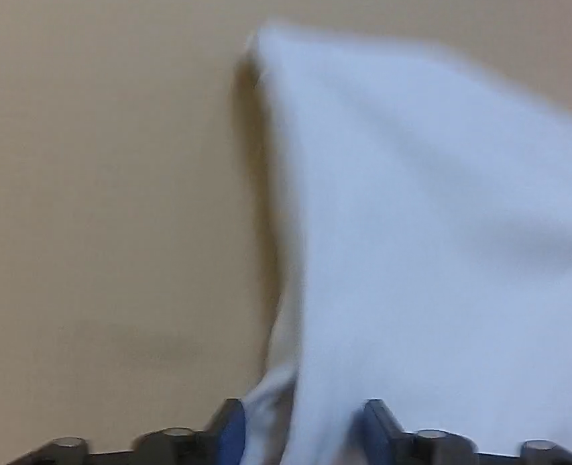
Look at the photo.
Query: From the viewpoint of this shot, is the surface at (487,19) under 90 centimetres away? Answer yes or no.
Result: Yes.
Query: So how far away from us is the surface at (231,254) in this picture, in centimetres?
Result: Maybe 21.3 centimetres.
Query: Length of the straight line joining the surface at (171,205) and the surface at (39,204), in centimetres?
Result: About 6.0 centimetres, straight-line.
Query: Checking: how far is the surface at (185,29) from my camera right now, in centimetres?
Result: Estimated at 29.0 centimetres.
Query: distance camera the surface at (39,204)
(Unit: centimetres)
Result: Estimated at 20.1 centimetres.
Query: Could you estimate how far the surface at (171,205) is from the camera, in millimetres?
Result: Approximately 218 millimetres.
